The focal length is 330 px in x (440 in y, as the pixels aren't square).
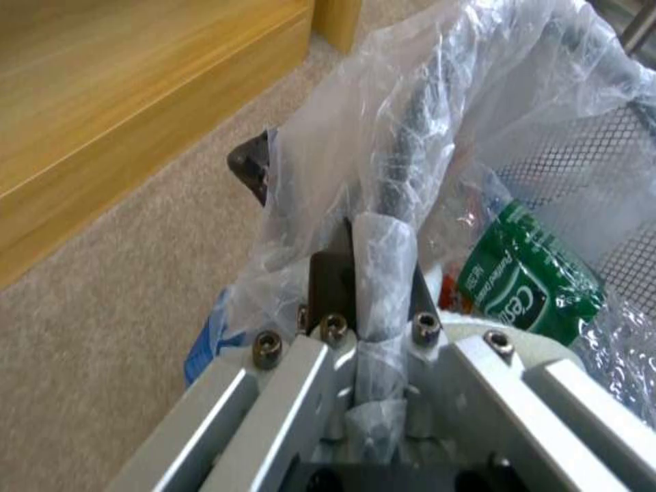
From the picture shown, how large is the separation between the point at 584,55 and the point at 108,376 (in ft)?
1.47

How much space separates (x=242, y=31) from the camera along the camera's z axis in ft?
1.72

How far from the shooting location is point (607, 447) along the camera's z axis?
0.07 m

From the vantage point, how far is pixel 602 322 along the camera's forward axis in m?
0.19

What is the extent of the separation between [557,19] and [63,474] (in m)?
0.46

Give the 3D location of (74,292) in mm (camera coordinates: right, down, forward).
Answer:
(-299, 40, 390)

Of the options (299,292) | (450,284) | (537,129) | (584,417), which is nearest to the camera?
(584,417)

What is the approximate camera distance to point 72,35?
0.43 meters

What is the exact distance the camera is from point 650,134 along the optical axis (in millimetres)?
164

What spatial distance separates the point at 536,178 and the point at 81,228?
1.613 ft

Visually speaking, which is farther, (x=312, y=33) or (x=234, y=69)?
(x=312, y=33)

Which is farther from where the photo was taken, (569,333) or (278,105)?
(278,105)

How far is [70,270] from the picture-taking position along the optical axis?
1.310ft

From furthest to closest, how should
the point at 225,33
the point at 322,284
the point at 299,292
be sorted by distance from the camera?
the point at 225,33 → the point at 299,292 → the point at 322,284

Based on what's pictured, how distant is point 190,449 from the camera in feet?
0.23

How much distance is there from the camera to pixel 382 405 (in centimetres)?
9.3

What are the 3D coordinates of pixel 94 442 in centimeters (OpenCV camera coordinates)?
(-23.6, 14.8, 33.4)

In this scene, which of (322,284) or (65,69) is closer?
(322,284)

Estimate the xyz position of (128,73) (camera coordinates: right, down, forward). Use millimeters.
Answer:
(-258, -170, 428)

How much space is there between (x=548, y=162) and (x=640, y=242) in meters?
0.06

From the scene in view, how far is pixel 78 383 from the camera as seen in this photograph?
1.158 feet

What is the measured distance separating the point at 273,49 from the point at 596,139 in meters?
0.51

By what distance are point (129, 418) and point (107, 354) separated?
0.06m
